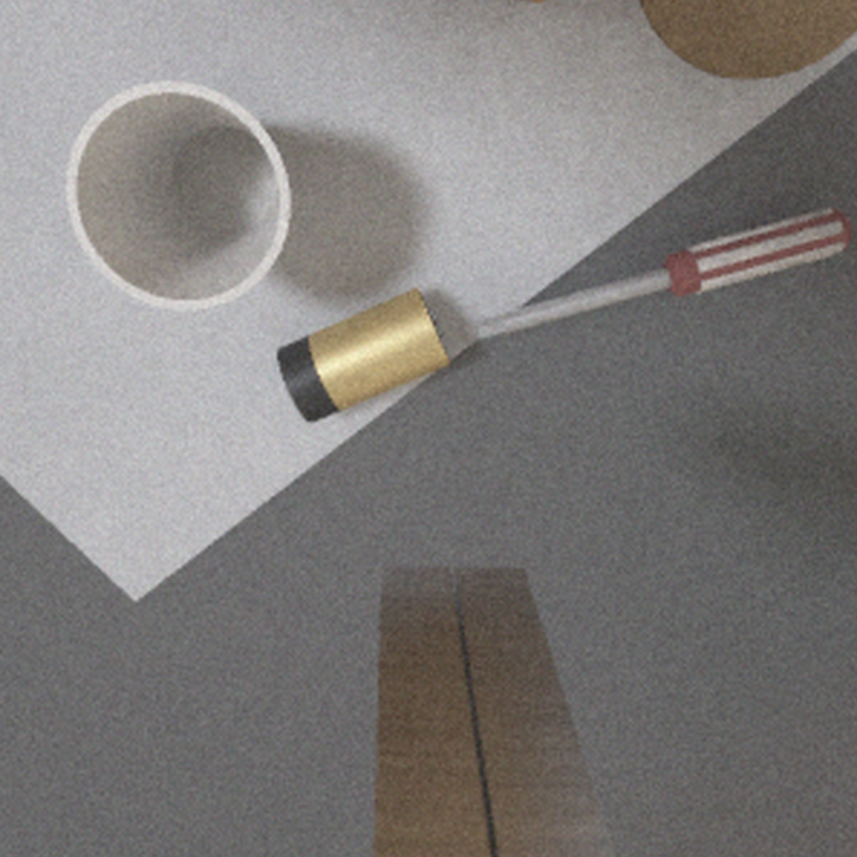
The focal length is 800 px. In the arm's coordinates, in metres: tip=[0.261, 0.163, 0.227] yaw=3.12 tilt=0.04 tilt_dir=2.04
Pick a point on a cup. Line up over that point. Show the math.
Cup: at (177, 194)
Where the gripper would land: (406, 324)
Gap right in the image ≈ -0.088 m
Gap up in the image ≈ 0.044 m
Image right, in the arm's axes = (cos(yaw), sin(yaw)) = (cos(3.12), sin(3.12)) = (-1.000, 0.022)
Image up, in the arm's axes = (-sin(yaw), cos(yaw)) = (-0.022, -1.000)
Move = gap right * image right + gap up * image up = -0.088 * (-1.000, 0.022) + 0.044 * (-0.022, -1.000) = (0.087, -0.046) m
Target = tip + move = (0.261, 0.163) + (0.087, -0.046) = (0.348, 0.117) m
Length of the move = sqrt(0.087^2 + (-0.046)^2) = 0.098 m
Lined up to begin with (within 0.02 m)? 0.098 >= 0.02, so no
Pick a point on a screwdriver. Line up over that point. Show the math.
Screwdriver: at (696, 269)
Where the gripper would land: (406, 324)
Gap right in the image ≈ 0.112 m
Gap up in the image ≈ 0.017 m
Image right, in the arm's axes = (cos(yaw), sin(yaw)) = (cos(3.12), sin(3.12)) = (-1.000, 0.022)
Image up, in the arm's axes = (-sin(yaw), cos(yaw)) = (-0.022, -1.000)
Move = gap right * image right + gap up * image up = 0.112 * (-1.000, 0.022) + 0.017 * (-0.022, -1.000) = (-0.112, -0.015) m
Target = tip + move = (0.261, 0.163) + (-0.112, -0.015) = (0.149, 0.148) m
Length of the move = sqrt((-0.112)^2 + (-0.015)^2) = 0.113 m
Lined up to begin with (within 0.02 m)? 0.113 >= 0.02, so no
